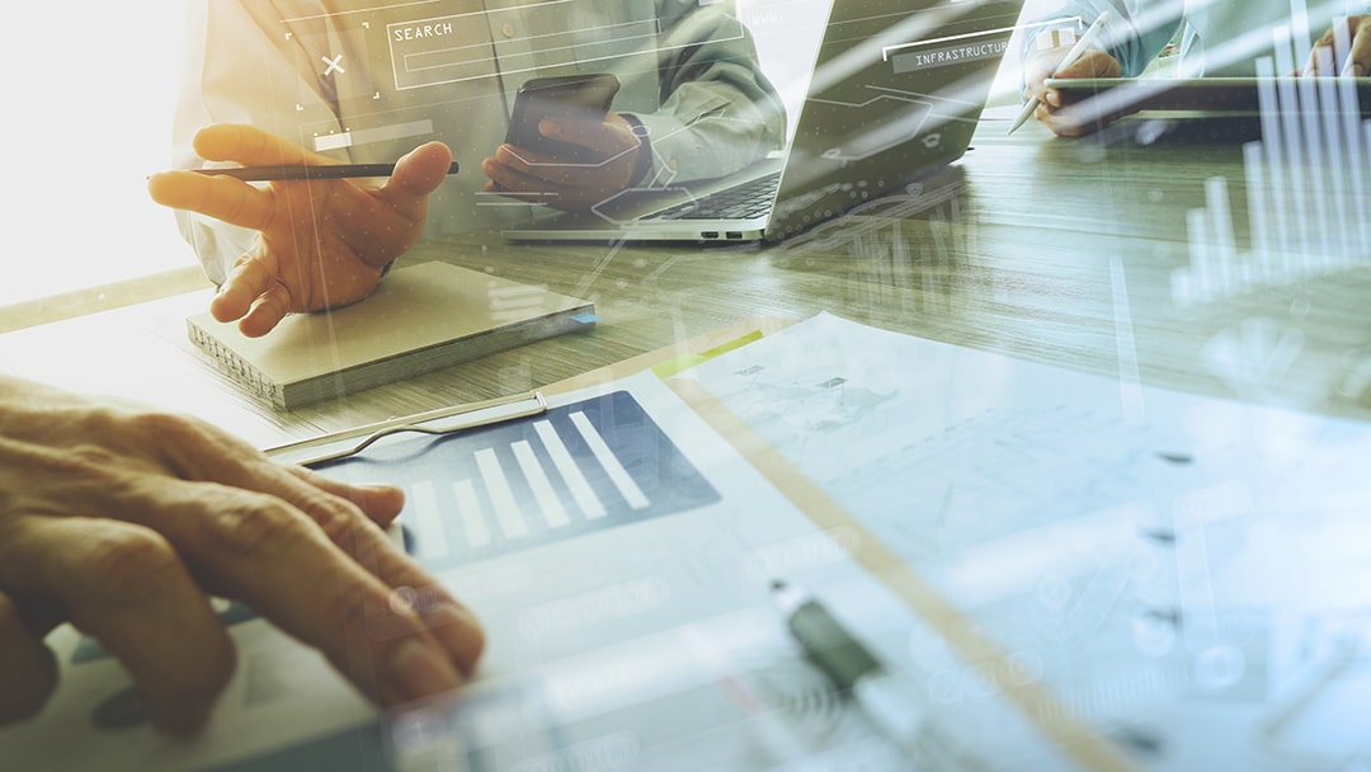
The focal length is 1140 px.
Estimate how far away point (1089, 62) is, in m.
0.692
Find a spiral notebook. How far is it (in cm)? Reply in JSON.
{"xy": [390, 333], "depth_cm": 58.5}
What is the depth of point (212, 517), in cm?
37.4
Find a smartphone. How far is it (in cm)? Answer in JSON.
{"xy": [559, 104], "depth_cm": 63.0}
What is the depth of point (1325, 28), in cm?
61.1
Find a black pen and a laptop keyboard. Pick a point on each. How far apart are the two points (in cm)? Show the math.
Black pen: at (306, 172), depth ≈ 58.3 cm
Laptop keyboard: at (729, 202), depth ≈ 73.9 cm
Offset across the image ≈ 22.1 cm
Depth offset = 73.9 − 58.3 = 15.6 cm
Total distance = √(offset across the image² + depth offset²) = √(22.1² + 15.6²) = 27.1 cm
